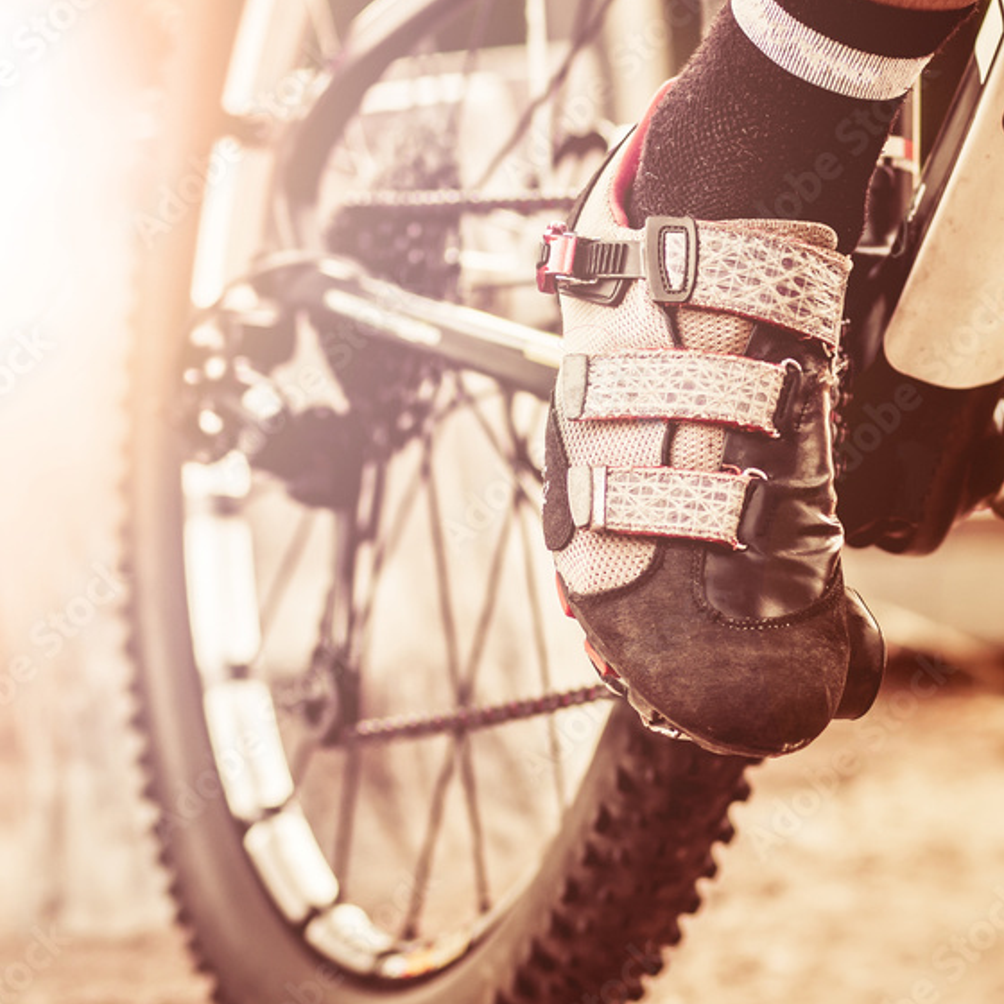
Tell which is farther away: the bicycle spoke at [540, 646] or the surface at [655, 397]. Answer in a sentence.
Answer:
Out of the bicycle spoke at [540, 646] and the surface at [655, 397], the one further from the camera is the bicycle spoke at [540, 646].
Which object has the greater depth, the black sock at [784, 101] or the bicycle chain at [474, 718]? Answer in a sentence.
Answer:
Given the black sock at [784, 101] and the bicycle chain at [474, 718], the farther one from the lens is the bicycle chain.
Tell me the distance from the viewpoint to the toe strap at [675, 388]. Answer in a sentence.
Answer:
The camera depth at the toe strap at [675, 388] is 69.2 cm.
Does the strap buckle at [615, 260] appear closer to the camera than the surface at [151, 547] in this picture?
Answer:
Yes
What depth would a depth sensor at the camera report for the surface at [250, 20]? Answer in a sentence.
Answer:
Measured from the camera, the surface at [250, 20] is 112.6 cm away.
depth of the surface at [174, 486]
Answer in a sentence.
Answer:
The surface at [174, 486] lies at roughly 112.0 cm from the camera.
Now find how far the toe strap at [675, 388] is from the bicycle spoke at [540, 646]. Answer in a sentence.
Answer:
The distance separating the bicycle spoke at [540, 646] and the toe strap at [675, 388] is roughly 47.8 cm.
